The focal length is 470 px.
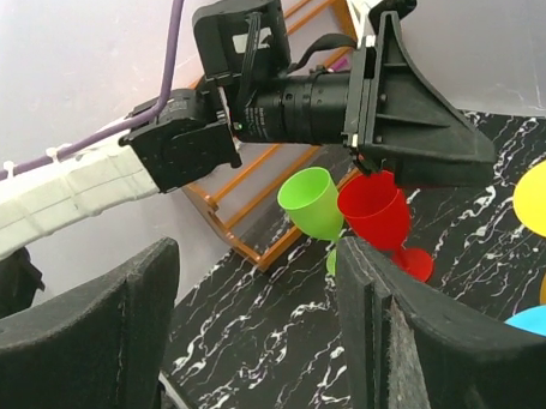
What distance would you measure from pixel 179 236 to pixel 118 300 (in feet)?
2.775

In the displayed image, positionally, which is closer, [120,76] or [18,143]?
[18,143]

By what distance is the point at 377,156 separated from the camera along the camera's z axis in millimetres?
312

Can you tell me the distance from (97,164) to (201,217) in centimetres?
57.4

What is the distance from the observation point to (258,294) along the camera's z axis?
2.662 ft

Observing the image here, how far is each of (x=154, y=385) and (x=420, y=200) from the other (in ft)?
2.333

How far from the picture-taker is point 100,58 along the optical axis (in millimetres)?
762

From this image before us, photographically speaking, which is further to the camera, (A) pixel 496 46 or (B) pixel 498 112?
(B) pixel 498 112

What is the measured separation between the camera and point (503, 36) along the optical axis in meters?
0.746

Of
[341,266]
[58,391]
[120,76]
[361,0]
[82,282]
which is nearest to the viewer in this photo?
[58,391]

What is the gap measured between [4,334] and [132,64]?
78.6 cm

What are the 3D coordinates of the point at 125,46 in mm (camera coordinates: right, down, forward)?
(-245, -263, 779)

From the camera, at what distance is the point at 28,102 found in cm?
72.4

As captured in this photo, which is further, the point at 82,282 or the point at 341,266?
the point at 82,282

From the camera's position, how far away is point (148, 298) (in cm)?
11.8

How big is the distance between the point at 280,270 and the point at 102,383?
2.444 feet

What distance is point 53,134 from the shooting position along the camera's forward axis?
0.756 m

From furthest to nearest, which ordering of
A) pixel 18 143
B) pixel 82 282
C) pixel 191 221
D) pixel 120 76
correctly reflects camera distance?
pixel 191 221 > pixel 82 282 > pixel 120 76 > pixel 18 143

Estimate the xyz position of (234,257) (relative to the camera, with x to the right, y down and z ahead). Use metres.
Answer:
(-0.074, 0.101, 0.916)

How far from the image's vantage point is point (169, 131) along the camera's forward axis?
1.178ft

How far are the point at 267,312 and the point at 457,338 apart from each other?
2.376ft

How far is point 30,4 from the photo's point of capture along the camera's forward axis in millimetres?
689

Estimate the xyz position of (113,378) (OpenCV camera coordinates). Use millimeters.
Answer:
(-31, 34, 94)
